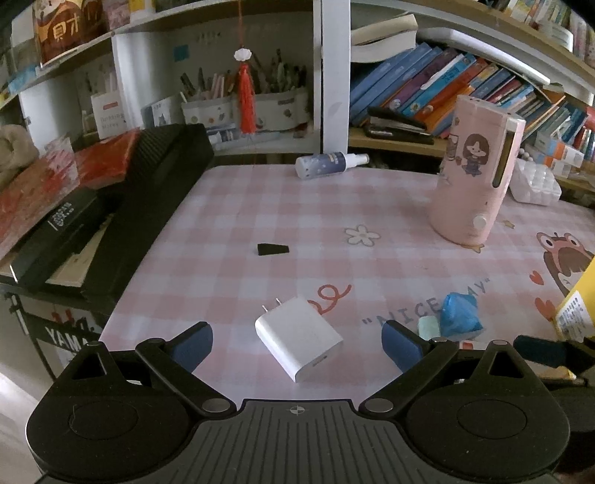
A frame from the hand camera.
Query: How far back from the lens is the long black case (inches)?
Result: 12.1 inches
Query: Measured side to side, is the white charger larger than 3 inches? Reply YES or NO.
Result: NO
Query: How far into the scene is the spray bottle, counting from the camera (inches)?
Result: 15.7 inches
